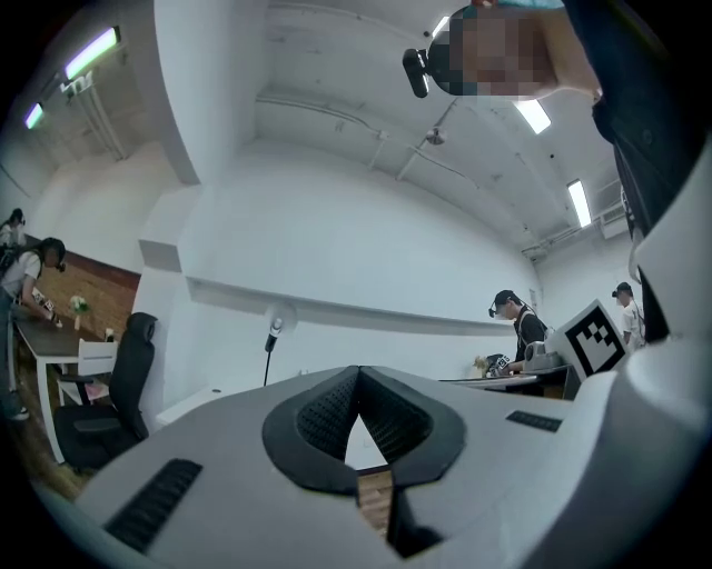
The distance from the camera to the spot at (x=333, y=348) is 120.9 centimetres.
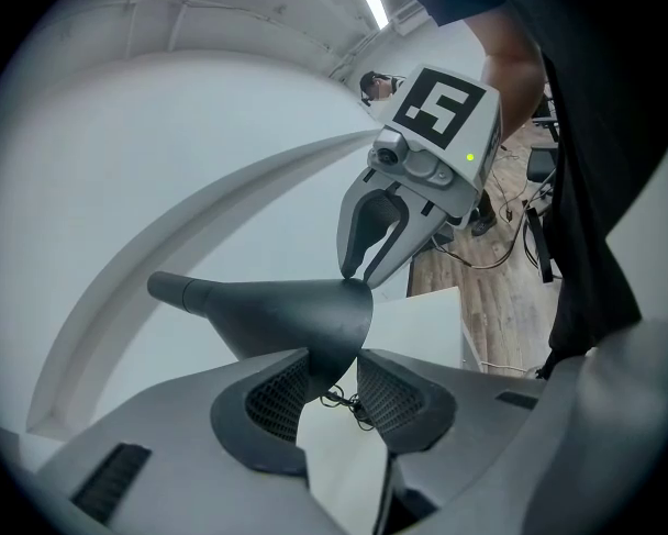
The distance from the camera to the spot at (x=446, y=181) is 10.3 centimetres.
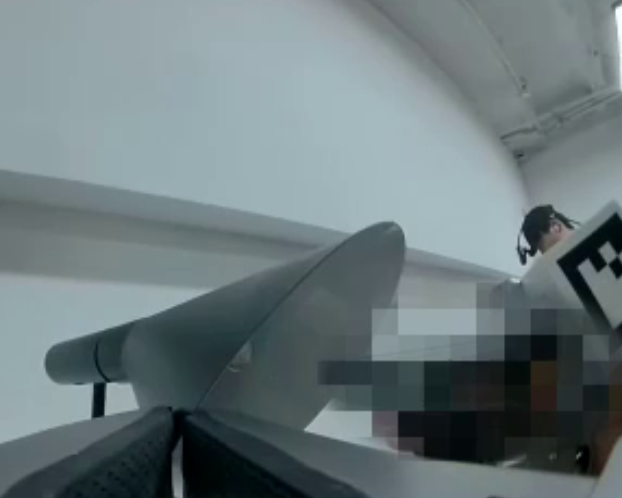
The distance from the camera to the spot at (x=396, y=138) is 142.2 centimetres.
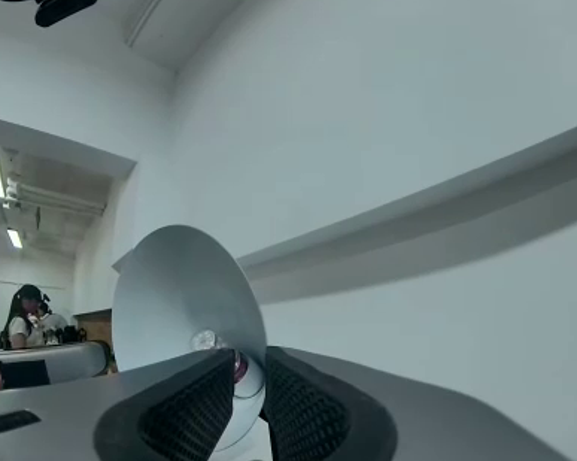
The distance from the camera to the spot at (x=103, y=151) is 90.0 centimetres.
